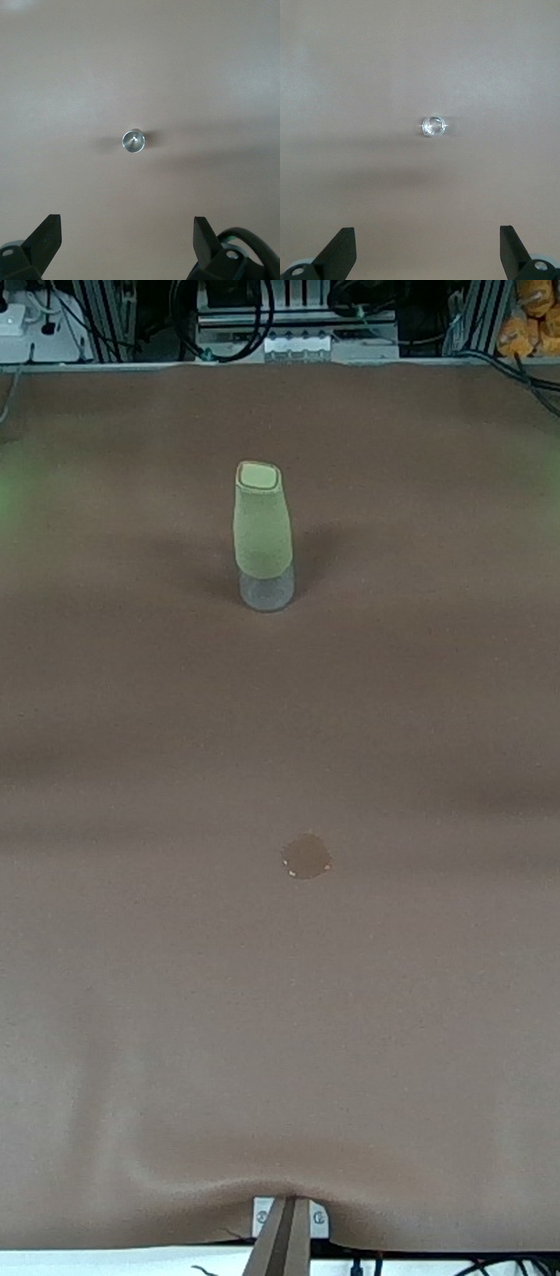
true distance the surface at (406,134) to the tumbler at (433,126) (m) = 0.070
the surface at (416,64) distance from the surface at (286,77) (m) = 0.318
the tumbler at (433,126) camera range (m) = 0.607
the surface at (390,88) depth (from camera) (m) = 0.605
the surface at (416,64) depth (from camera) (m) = 0.591
